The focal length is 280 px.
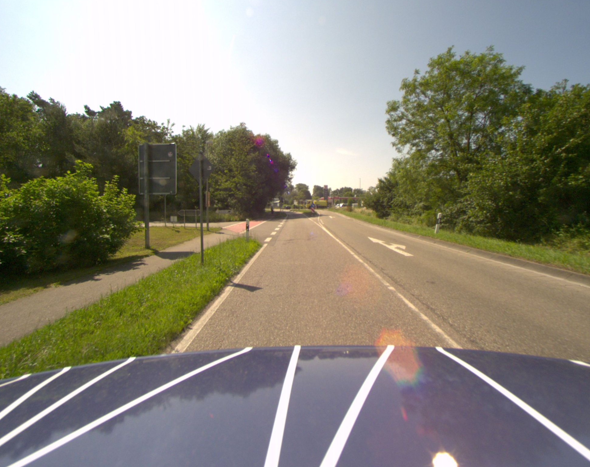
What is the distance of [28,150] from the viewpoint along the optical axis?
27.8 m

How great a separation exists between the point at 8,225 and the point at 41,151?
30.5 meters

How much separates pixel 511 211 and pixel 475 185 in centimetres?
182

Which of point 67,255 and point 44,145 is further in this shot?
point 44,145

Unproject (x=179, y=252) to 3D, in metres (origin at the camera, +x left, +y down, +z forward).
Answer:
(4.75, 0.72, 11.56)

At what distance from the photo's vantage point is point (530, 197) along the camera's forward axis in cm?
1056

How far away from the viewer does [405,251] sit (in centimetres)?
952

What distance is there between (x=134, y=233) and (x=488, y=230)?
14.0 m

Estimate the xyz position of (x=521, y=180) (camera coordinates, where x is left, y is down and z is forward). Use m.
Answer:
(-8.74, -2.06, 10.36)

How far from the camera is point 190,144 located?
3538cm

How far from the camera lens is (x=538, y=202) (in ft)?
34.4

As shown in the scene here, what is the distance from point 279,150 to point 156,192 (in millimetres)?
32443

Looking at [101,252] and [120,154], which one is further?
[120,154]

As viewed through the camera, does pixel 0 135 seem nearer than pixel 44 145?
Yes

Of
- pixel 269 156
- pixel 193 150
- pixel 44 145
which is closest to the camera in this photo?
pixel 44 145

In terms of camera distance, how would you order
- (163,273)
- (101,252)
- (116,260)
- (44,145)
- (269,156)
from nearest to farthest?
(163,273) < (101,252) < (116,260) < (44,145) < (269,156)

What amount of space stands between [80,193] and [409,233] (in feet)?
43.1

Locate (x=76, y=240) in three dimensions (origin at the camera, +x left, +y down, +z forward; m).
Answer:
(6.33, 0.18, 8.12)

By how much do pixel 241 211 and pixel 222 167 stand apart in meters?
11.0

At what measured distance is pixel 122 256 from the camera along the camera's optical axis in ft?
36.2

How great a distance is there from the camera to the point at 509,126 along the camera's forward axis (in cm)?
1023

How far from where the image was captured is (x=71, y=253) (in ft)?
27.2

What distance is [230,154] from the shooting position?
40.6m
